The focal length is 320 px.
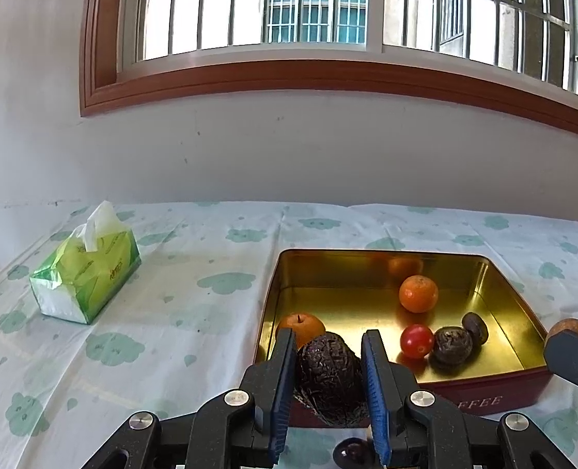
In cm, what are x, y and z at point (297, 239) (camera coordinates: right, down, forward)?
(1.3, 0.7, 46.6)

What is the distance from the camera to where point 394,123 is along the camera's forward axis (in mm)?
633

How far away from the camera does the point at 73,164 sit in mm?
767

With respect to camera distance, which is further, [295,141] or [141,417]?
[295,141]

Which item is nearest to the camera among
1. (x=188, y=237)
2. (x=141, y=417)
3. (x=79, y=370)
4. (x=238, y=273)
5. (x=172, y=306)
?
(x=141, y=417)

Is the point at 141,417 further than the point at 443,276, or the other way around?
the point at 443,276

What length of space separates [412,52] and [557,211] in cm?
57.8

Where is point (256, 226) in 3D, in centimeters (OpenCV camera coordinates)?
(-5.1, -1.3, 50.9)

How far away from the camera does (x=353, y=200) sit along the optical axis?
0.72 m

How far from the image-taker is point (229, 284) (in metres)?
0.36

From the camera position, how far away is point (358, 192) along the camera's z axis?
70.7 centimetres

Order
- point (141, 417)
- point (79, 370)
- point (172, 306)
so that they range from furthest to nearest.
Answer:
point (172, 306), point (79, 370), point (141, 417)

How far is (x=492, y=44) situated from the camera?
0.68 metres

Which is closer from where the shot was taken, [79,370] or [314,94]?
[79,370]

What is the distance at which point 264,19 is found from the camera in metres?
0.76

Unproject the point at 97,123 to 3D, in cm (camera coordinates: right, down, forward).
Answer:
(-52.4, -30.5, 71.0)

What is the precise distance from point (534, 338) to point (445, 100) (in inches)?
22.18

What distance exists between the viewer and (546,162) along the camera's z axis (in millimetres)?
596

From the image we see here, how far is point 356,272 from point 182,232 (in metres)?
0.30

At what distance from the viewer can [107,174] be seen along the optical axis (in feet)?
2.52

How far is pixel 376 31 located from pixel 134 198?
2.448 ft

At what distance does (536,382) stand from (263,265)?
0.33 m
